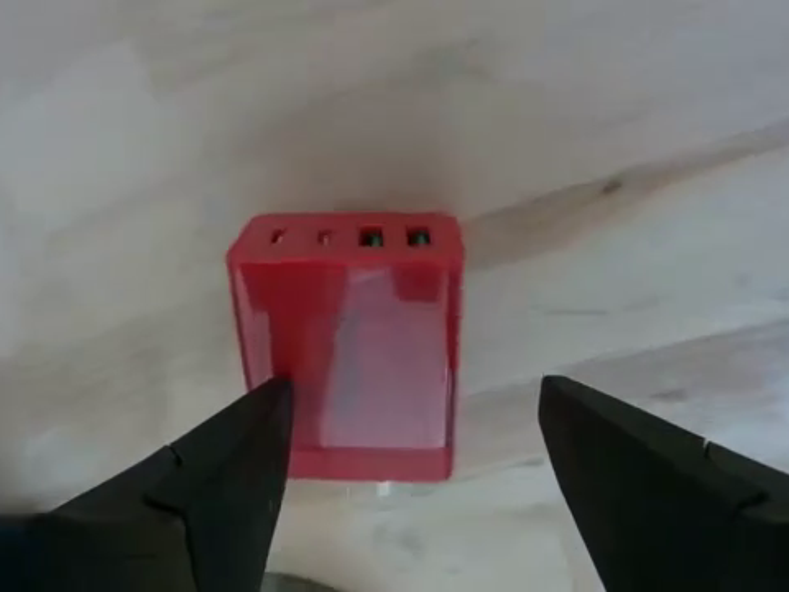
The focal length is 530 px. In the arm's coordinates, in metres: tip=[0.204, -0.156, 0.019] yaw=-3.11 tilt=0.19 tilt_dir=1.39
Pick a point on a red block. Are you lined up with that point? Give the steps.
Red block: at (346, 342)
Spot straight below the gripper: (413, 392)
Error right in the image ≈ -0.014 m
Error up in the image ≈ 0.011 m
Image right, in the arm's axes = (cos(yaw), sin(yaw)) = (cos(-3.11), sin(-3.11)) = (-1.000, -0.032)
Image up, in the arm's axes = (-sin(yaw), cos(yaw)) = (0.032, -1.000)
Move = error right * image right + error up * image up = -0.014 * (-1.000, -0.032) + 0.011 * (0.032, -1.000) = (0.014, -0.011) m
Target = tip + move = (0.204, -0.156) + (0.014, -0.011) = (0.218, -0.167) m
Distance to move = sqrt(0.014^2 + (-0.011)^2) = 0.018 m
Lined up (within 0.02 m)? 0.018 < 0.02, so yes
